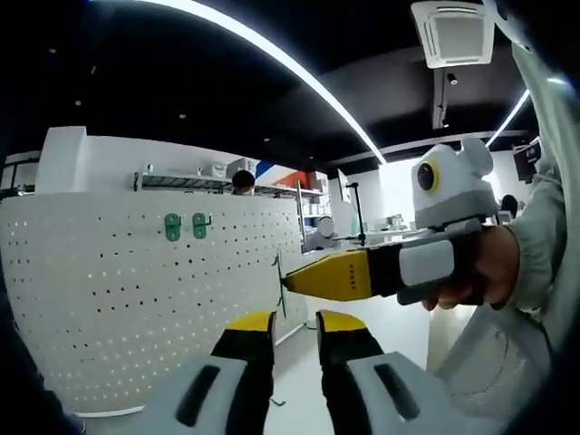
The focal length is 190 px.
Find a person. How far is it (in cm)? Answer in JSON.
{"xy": [241, 181], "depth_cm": 171.3}
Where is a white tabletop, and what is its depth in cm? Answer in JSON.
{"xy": [299, 362], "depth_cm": 33.3}
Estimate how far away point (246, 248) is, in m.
0.38
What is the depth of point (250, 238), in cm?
39.5
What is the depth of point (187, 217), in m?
0.28
